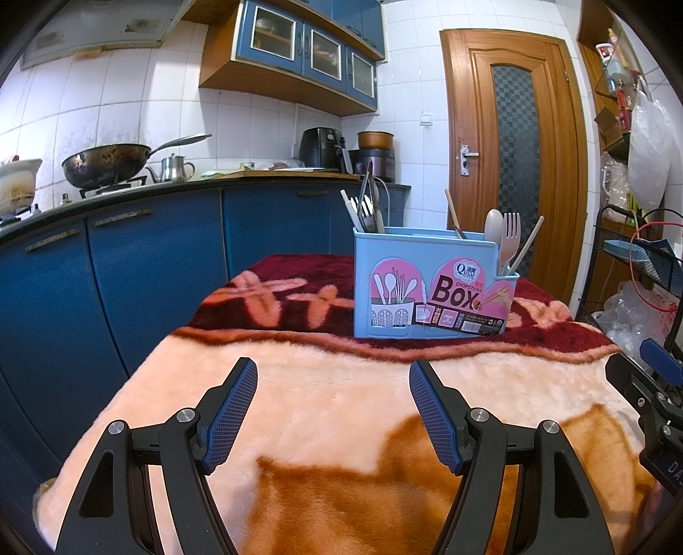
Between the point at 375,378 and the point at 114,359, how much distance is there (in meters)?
0.647

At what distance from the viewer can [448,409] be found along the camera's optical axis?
76mm

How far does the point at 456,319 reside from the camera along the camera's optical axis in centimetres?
25.6

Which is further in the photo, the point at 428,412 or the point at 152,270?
the point at 152,270

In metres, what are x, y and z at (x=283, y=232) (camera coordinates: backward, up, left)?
(-0.857, 0.199, 0.176)

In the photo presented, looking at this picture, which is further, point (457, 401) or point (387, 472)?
point (387, 472)

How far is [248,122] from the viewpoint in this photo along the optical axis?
3.607ft

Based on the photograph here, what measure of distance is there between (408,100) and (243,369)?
181.9 cm

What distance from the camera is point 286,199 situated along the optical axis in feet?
2.720

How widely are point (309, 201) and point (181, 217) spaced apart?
0.480 m

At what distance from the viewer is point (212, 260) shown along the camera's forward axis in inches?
26.43

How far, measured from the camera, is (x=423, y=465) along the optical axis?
12.8cm

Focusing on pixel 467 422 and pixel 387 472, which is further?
pixel 387 472

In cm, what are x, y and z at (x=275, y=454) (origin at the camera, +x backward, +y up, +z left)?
(-13.8, -10.0, 3.7)

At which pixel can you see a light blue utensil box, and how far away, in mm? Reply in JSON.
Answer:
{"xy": [431, 286], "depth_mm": 244}

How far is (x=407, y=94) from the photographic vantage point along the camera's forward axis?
1.299m

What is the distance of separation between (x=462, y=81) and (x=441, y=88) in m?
0.176

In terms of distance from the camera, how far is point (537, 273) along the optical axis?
117.9 centimetres

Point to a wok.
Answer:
[107, 165]
